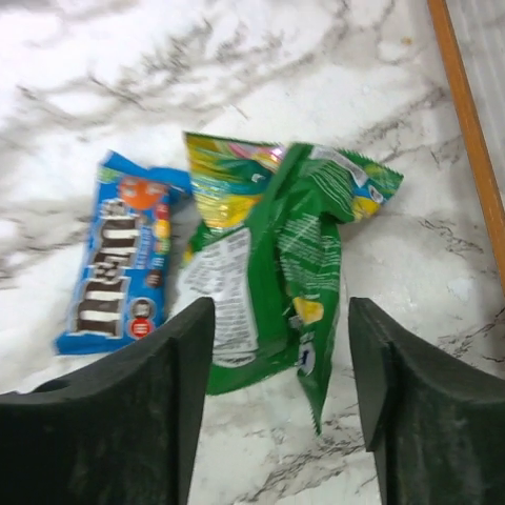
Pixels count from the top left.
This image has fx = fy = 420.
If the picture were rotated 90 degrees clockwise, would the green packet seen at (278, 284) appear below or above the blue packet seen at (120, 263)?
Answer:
Below
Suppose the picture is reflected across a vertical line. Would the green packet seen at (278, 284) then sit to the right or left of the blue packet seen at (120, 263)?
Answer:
Left
